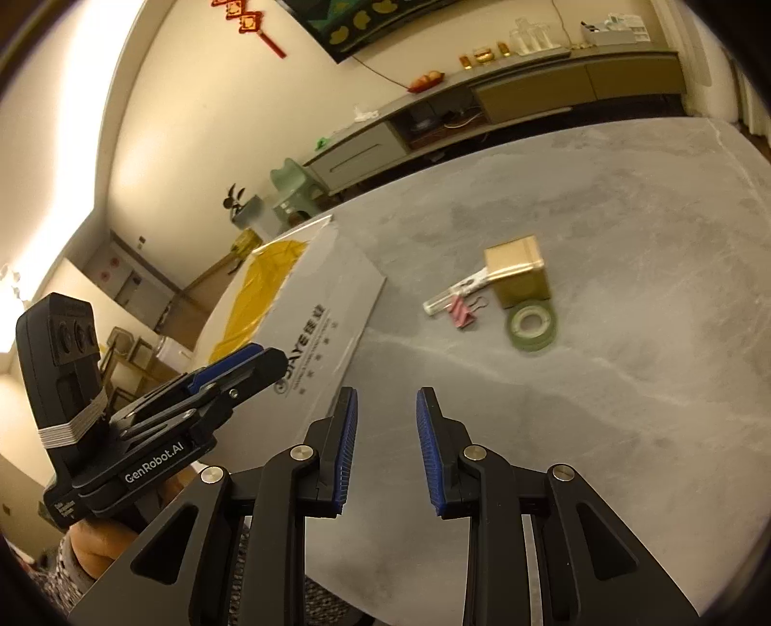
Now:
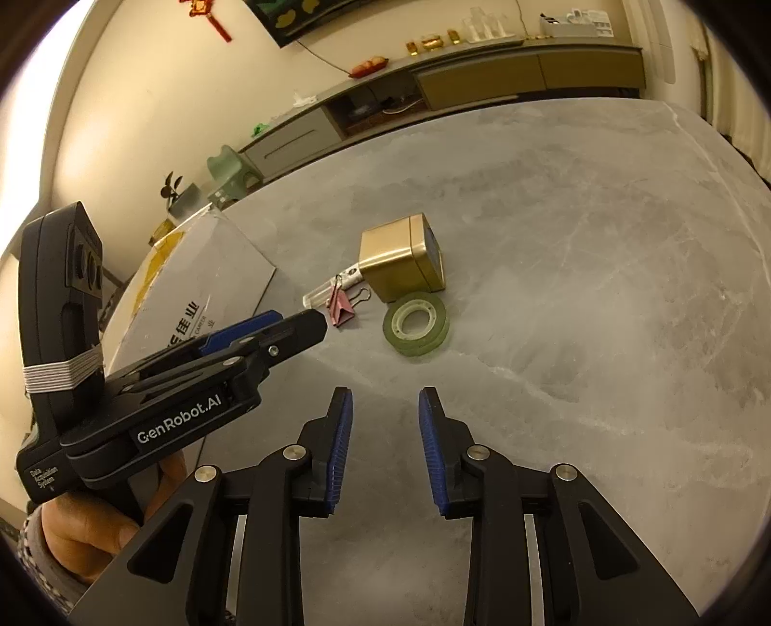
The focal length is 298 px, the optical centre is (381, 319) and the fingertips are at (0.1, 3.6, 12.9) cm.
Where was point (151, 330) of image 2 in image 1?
[280, 328]
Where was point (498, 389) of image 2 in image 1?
[597, 374]
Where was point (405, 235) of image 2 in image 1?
[523, 252]
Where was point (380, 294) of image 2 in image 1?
[501, 301]
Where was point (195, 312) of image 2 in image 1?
[321, 314]
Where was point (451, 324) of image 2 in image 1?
[559, 326]
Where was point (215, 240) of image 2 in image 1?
[336, 249]
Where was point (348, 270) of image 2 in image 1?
[465, 281]
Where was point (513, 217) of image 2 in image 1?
[597, 237]
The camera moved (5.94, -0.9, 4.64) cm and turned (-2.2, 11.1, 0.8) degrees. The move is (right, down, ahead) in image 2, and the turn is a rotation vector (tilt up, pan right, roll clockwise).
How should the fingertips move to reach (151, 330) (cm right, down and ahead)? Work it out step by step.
Match in image 1: (280, 328)
Lens distortion: too large to triangulate
Estimated depth ≈ 21.4 cm
Right of the camera ≈ -21.3 cm
Down from the camera ≈ 0.9 cm
Offset = (right, down, depth) - fingertips = (-21.3, 0.9, 21.4) - (0.1, 3.6, 12.9) = (-21.4, -2.7, 8.5) cm
If I closed now, would that point be between the fingertips? no
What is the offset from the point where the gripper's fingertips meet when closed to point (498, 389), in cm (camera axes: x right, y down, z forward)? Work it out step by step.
Match in image 1: (597, 374)
Lens distortion: too large to triangulate
Estimated depth ≈ 16.9 cm
Right of the camera ≈ 7.1 cm
Down from the camera ≈ 4.2 cm
Offset = (right, down, depth) - fingertips = (7.1, 4.2, 16.9) - (0.1, 3.6, 12.9) = (7.0, 0.6, 4.0) cm
If I closed now, would that point be between the fingertips? no
